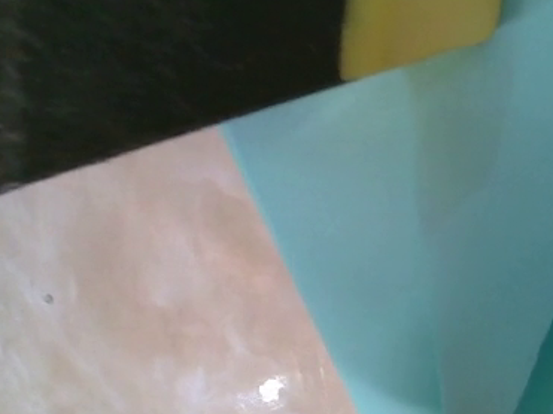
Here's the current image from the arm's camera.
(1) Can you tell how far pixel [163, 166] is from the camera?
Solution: 146 millimeters.
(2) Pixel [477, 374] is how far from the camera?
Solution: 95 millimeters.
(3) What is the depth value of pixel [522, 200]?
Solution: 88 millimeters.
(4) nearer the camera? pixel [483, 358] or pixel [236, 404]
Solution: Pixel [483, 358].
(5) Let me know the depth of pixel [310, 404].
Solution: 123 millimeters.
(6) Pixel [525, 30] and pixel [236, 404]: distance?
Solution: 102 millimeters.
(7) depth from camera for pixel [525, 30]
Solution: 85 millimeters.
